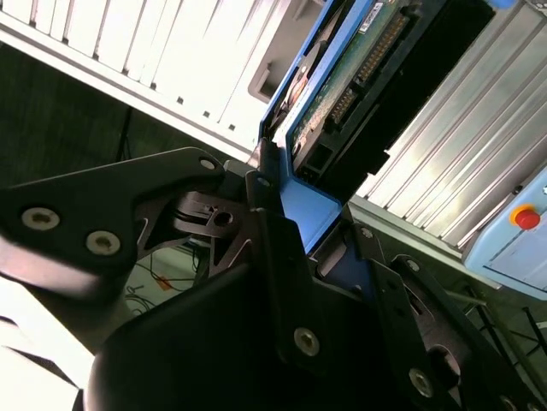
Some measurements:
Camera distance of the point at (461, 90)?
around 17.9 in
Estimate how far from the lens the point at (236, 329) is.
around 2.7 in
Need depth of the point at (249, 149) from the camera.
around 19.9 in
